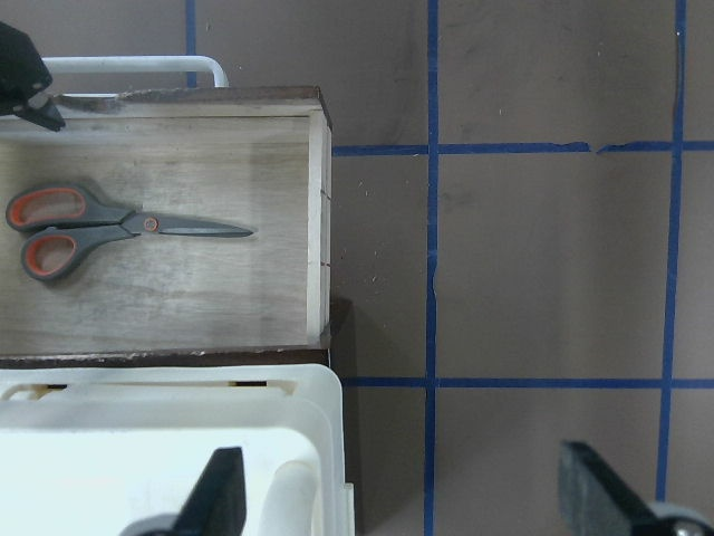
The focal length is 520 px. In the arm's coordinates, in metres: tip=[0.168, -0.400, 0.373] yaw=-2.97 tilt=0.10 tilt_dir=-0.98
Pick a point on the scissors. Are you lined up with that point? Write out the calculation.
Scissors: at (78, 223)
Spot straight below the gripper: (390, 321)
Error right in the picture ≈ -0.248 m
Error up in the picture ≈ 0.098 m
Picture right, in the arm's axes = (cos(yaw), sin(yaw)) = (cos(-2.97), sin(-2.97)) = (-0.985, -0.171)
Picture up, in the arm's axes = (-sin(yaw), cos(yaw)) = (0.171, -0.985)
Move = error right × picture right + error up × picture up = -0.248 × (-0.985, -0.171) + 0.098 × (0.171, -0.985) = (0.261, -0.054) m
Goal = tip + move = (0.168, -0.400) + (0.261, -0.054) = (0.429, -0.454) m
Distance to move = √(0.261² + (-0.054)²) = 0.267 m
Lined up (within 0.02 m)? 0.267 ≥ 0.02, so no
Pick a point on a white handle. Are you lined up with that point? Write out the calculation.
White handle: at (100, 64)
Spot straight below the gripper: (390, 321)
Error right in the picture ≈ -0.211 m
Error up in the picture ≈ 0.214 m
Picture right, in the arm's axes = (cos(yaw), sin(yaw)) = (cos(-2.97), sin(-2.97)) = (-0.985, -0.171)
Picture up, in the arm's axes = (-sin(yaw), cos(yaw)) = (0.171, -0.985)
Move = error right × picture right + error up × picture up = -0.211 × (-0.985, -0.171) + 0.214 × (0.171, -0.985) = (0.244, -0.175) m
Goal = tip + move = (0.168, -0.400) + (0.244, -0.175) = (0.412, -0.575) m
Distance to move = √(0.244² + (-0.175)²) = 0.300 m
Lined up (within 0.02 m)? 0.300 ≥ 0.02, so no
